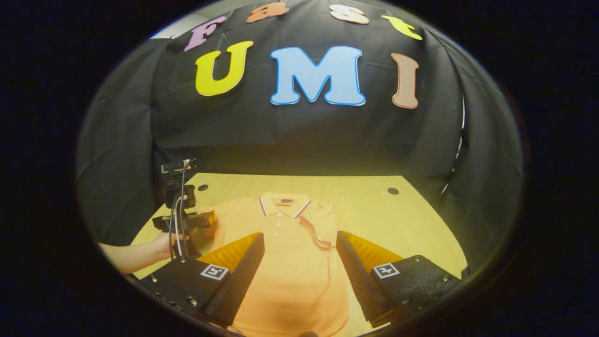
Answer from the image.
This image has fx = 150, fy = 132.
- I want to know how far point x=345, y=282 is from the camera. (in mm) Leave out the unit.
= 237
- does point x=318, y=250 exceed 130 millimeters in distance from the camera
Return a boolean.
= True
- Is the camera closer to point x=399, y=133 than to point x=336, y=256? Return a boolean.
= False
